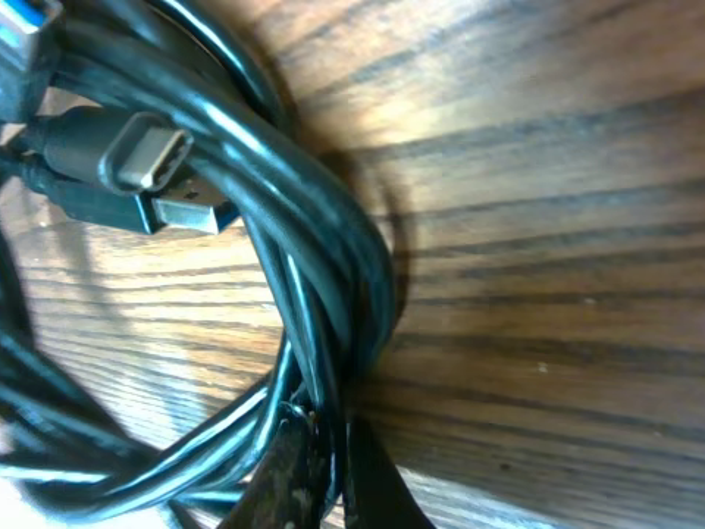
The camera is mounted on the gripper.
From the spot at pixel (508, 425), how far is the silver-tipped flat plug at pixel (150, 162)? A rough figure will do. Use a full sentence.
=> In the real scene, the spot at pixel (508, 425) and the silver-tipped flat plug at pixel (150, 162) are separated by 3 inches, point to point.
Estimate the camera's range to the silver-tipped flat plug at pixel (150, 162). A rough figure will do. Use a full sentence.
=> Looking through the camera, the silver-tipped flat plug at pixel (150, 162) is about 3 inches away.
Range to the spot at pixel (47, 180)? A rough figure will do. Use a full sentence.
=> From where the picture was taken, the spot at pixel (47, 180) is about 4 inches away.
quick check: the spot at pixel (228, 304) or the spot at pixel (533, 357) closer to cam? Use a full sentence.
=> The nearer to the camera, of the spot at pixel (228, 304) and the spot at pixel (533, 357), is the spot at pixel (533, 357).
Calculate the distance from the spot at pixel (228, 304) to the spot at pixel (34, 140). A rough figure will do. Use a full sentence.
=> Measured point to point, the spot at pixel (228, 304) and the spot at pixel (34, 140) are 2 inches apart.
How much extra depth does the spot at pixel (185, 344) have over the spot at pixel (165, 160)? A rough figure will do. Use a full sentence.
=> The difference in camera distance, the spot at pixel (185, 344) minus the spot at pixel (165, 160), is 2 inches.
